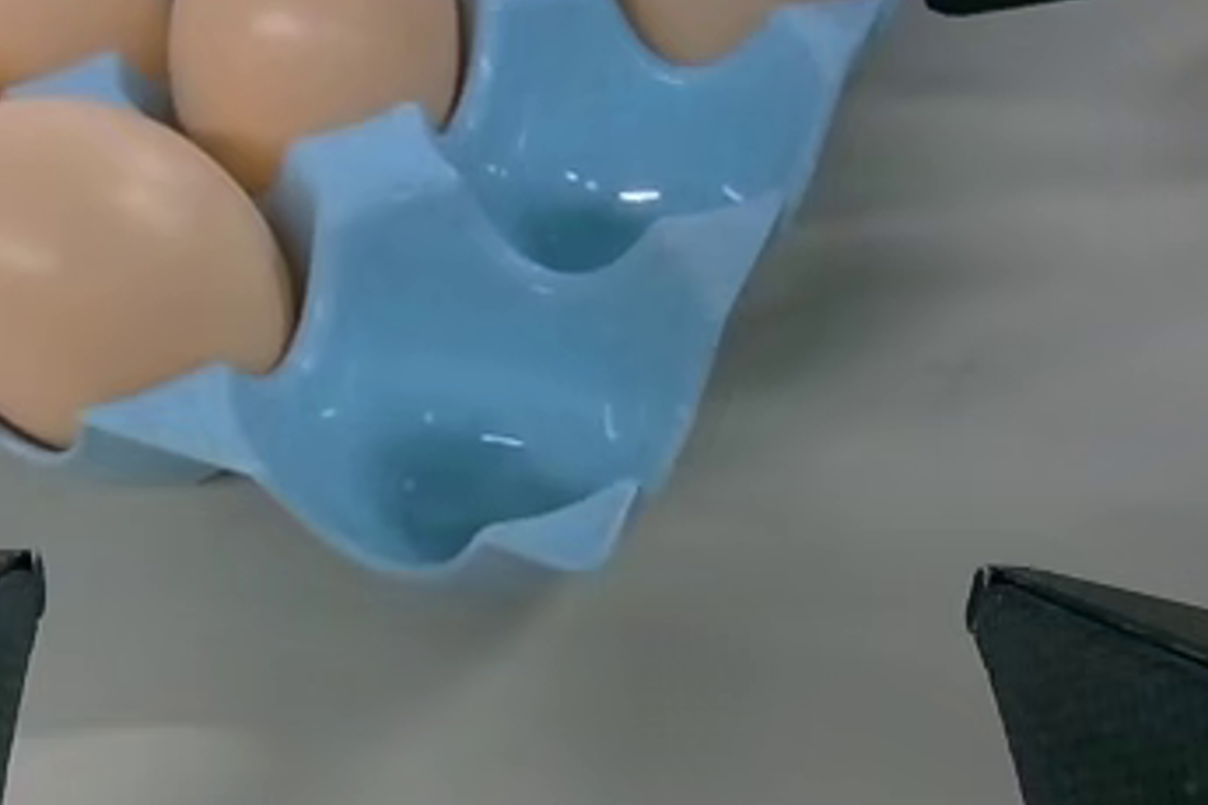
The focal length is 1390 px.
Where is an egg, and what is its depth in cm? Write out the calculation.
Position in the image: (89, 260)
Endpoints: (33, 99), (138, 389)
Apparent size = √((138 − 33)² + (389 − 99)²) = 308 px
True size ≈ 3.5 cm
Depth = focal length × true size ÷ apparent size = 1390 × 3.5 ÷ 308 = 15.8 cm
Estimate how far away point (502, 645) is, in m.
0.16
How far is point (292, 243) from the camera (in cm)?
16.6
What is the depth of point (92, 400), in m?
0.15
